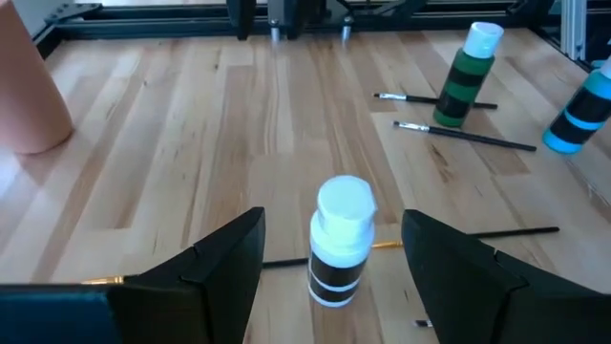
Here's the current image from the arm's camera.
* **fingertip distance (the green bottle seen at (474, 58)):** 25.0 centimetres
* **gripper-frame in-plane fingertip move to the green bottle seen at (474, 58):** 13.9 centimetres right; 5.9 centimetres up
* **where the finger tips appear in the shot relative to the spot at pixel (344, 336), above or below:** above
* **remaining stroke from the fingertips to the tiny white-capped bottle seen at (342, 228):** 2.6 centimetres
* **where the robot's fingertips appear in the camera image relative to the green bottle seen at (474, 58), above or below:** below
